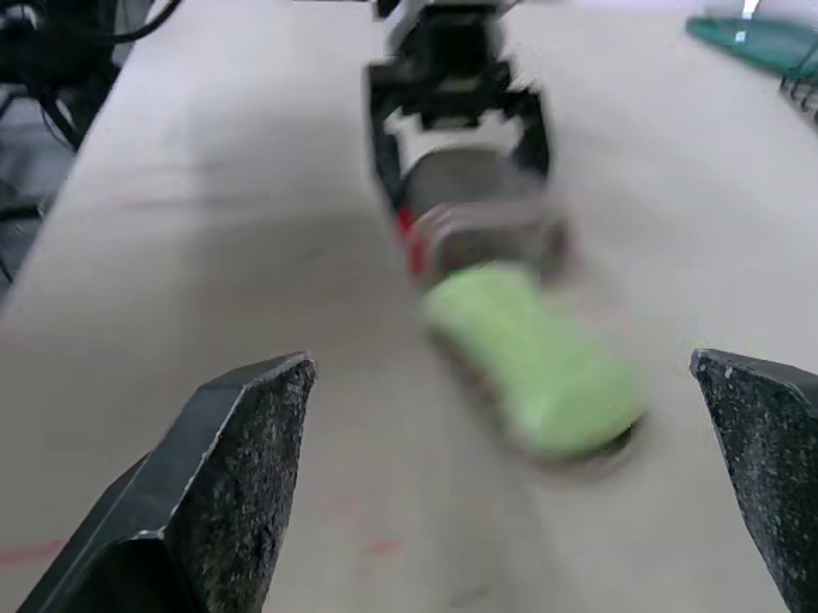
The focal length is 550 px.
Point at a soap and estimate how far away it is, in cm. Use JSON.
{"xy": [537, 366], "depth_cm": 18.7}
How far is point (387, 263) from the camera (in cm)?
27.3
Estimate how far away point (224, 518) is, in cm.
6.5
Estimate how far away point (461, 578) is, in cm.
15.4
